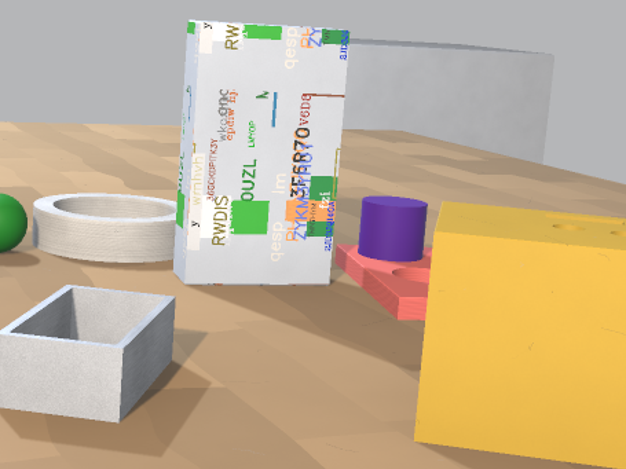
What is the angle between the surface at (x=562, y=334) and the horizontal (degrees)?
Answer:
90°
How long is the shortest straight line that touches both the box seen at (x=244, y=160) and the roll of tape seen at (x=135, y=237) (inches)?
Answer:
1.1 inches
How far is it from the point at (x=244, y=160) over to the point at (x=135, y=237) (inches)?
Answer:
3.6 inches
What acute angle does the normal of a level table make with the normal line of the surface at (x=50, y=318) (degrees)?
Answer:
90°
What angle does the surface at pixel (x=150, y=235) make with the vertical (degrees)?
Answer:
0°
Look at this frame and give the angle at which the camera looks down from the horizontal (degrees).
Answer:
10°
